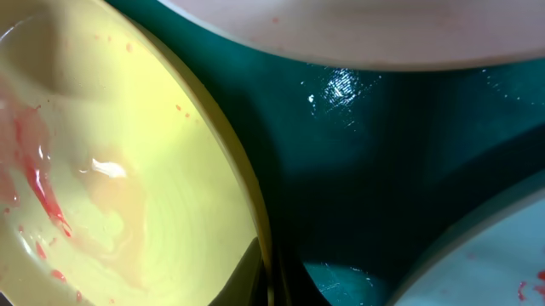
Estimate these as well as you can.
From the camera, point (263,210) is more distant than point (530,234) by 1 inch.
From the camera, point (167,269) is more distant than point (146,109) by 1 inch.
Checking point (78,14) against point (270,27), the one with less depth is point (270,27).
In this image, the depth of point (197,44) is roughly 3 inches.
The direct distance between point (530,234) and point (263,210) works out to 3 inches.
